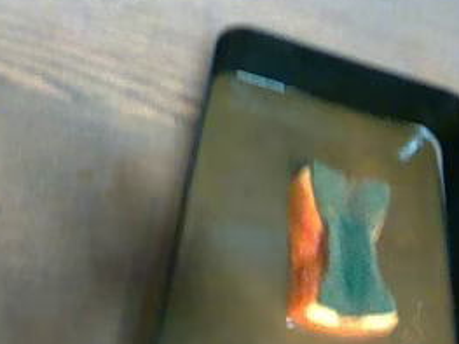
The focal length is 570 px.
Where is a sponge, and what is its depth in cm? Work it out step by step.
Position in the image: (342, 301)
Edge pixels: (290, 250), (376, 250)
Span in the image = 376 − 290 = 86 px
Physical span ≈ 4.7 cm
Distance = focal length × physical span ÷ span in the image = 570 × 4.7 ÷ 86 = 31.2 cm
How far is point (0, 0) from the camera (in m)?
0.391
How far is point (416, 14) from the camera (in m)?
0.484
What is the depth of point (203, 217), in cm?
33.4
